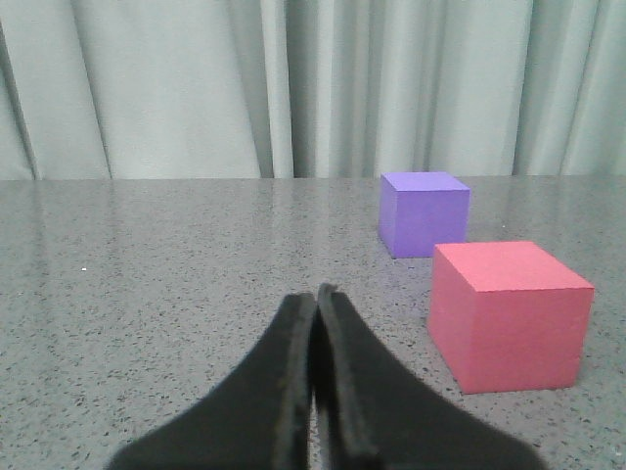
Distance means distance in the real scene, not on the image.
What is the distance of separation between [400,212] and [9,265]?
0.317 metres

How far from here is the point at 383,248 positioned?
0.424 meters

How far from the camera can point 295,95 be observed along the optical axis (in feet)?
2.121

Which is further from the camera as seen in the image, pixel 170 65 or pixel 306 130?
pixel 306 130

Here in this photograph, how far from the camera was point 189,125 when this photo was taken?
0.626 m

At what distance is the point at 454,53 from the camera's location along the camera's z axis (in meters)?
0.640

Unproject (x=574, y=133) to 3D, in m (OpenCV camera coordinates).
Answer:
(0.360, -0.109, 0.667)

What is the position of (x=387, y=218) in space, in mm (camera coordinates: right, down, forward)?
(65, 5, 422)

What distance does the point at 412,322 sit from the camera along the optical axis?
12.15 inches

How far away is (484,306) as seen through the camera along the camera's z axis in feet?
0.756

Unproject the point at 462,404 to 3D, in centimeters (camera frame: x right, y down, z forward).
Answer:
(7.3, 9.4, 23.8)

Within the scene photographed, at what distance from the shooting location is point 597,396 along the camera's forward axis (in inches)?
9.63

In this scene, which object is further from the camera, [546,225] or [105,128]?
[105,128]

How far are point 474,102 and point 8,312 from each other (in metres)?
0.573

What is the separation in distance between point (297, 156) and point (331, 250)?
0.281 m

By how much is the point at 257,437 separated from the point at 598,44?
2.370 feet

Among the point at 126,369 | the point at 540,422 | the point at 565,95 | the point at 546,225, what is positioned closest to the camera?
the point at 540,422

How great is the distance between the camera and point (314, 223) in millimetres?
484

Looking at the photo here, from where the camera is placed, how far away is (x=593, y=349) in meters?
0.283

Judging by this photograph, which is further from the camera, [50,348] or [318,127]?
[318,127]

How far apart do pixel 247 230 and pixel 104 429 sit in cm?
25.8

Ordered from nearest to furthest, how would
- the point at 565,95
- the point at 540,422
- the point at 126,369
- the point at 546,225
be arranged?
the point at 540,422 → the point at 126,369 → the point at 546,225 → the point at 565,95

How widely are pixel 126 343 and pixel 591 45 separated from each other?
2.155 ft
